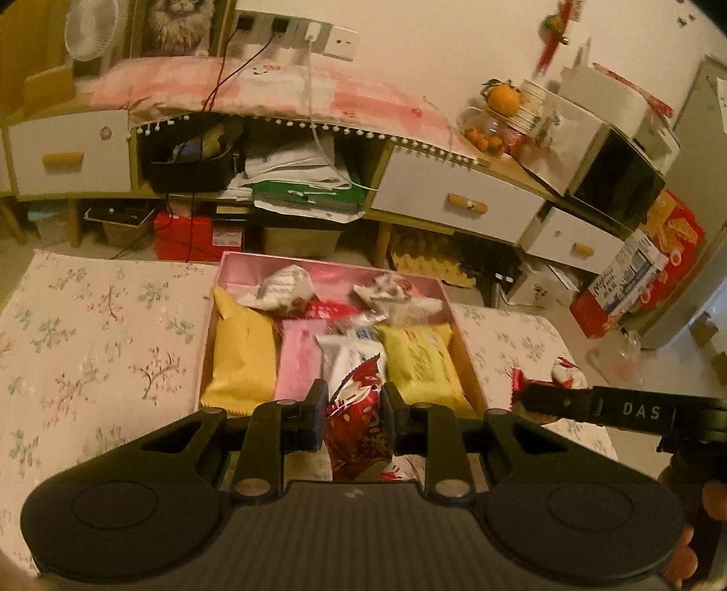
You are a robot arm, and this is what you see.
Is the camera closer to point (x=107, y=188) than to the shallow pink-lined box at (x=236, y=268)?
no
Is the camera closer to point (x=510, y=379) than to point (x=411, y=343)?
no
Is the camera closer to point (x=400, y=383) than to point (x=397, y=160)?
yes
